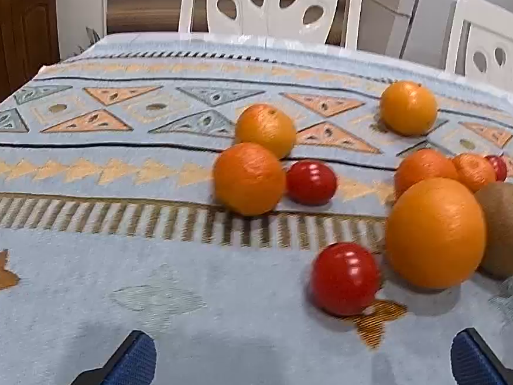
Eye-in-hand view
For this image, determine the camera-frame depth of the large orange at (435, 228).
I'd estimate 0.162m.
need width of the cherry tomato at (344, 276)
I'd say 0.032m.
